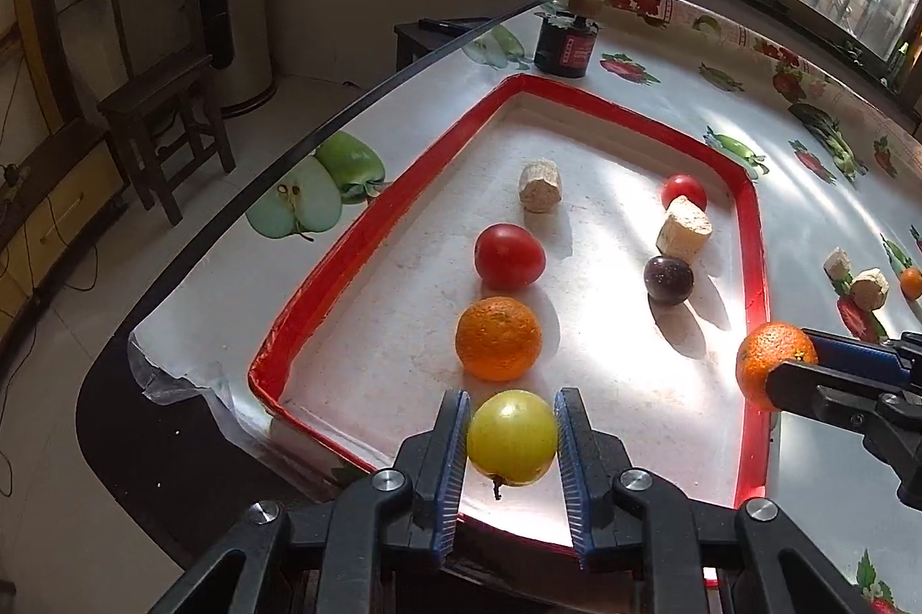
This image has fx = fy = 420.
Prompt: Let's figure out how wide the yellow-green fruit at pixel (511,436) is.
Response: 27 millimetres

Prompt: When you look at this photo, can you tell me which of the two, the dark plum at pixel (667,279) or the yellow-green fruit at pixel (511,436), is positioned farther away from the camera that took it?
Response: the dark plum

Prompt: Find the distance between the red-rimmed white tray at pixel (626,117) and the camera.
Response: 304 millimetres

Prompt: How far is it from the dark plum at pixel (667,279) over to the yellow-green fruit at pixel (511,436)?
Response: 138 millimetres

